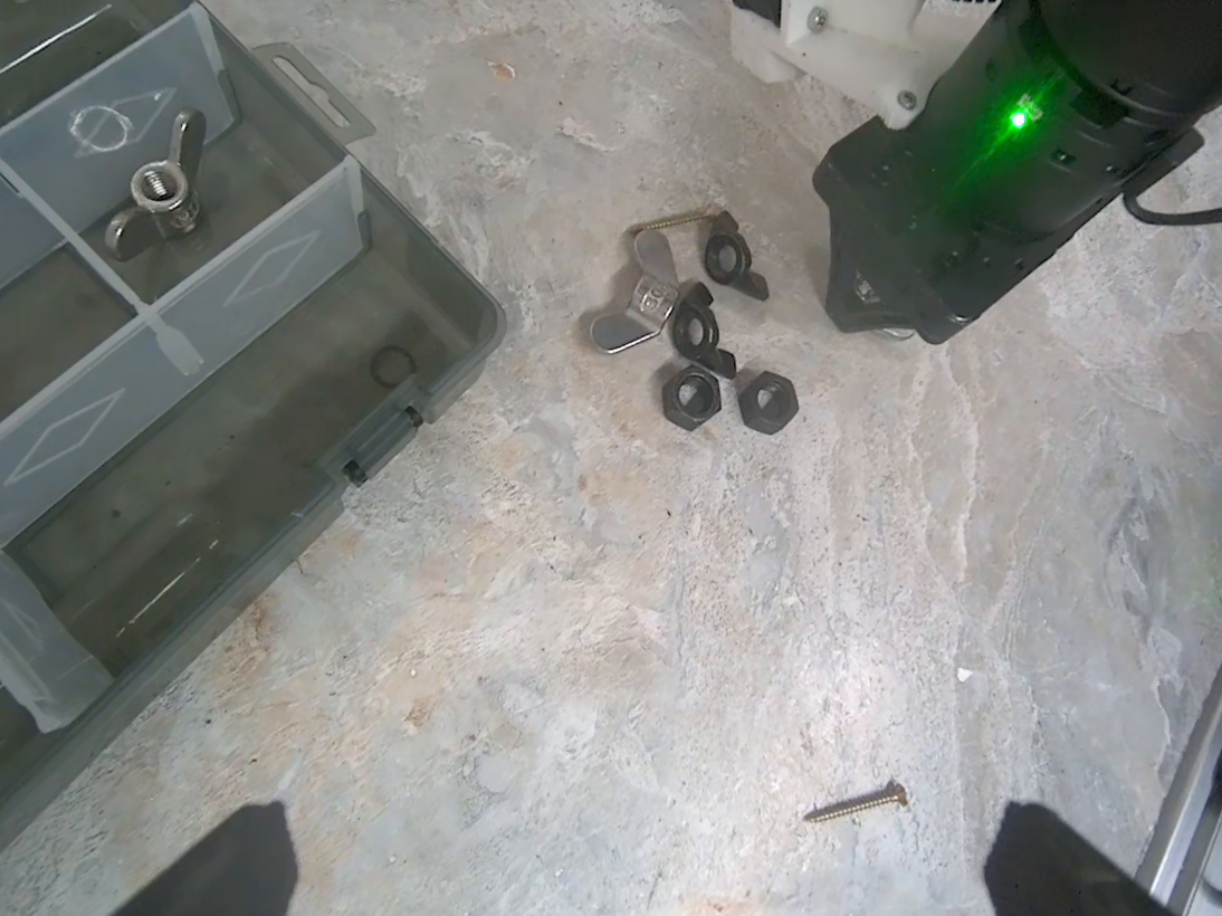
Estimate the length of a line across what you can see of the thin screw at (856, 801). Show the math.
Real span: about 3.7 cm
Edge pixels: (813, 809), (906, 792)
Span in the image = sqrt((906 - 813)^2 + (809 - 792)^2) = 95 px
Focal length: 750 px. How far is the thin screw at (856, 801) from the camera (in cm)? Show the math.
Depth = focal length * real span / span in the image = 750 * 3.7 / 95 = 29.2 cm
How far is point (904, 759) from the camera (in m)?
0.292
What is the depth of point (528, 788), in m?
0.255
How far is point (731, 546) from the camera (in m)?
0.295
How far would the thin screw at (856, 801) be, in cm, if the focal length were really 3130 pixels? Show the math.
Depth = focal length * real span / span in the image = 3130 * 3.7 / 95 = 121.9 cm
